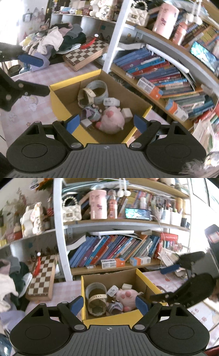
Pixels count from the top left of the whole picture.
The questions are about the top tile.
The span of the charger at <111, 102> from edge to edge is 29 mm.
The estimated length of the charger at <111, 102> is 61 mm.
From the look of it, the white cube at <127, 113> is 345 mm from the camera.
In this photo, of the tape roll at <100, 89> and the white plug at <86, 123>, the one closer to the camera is the white plug.
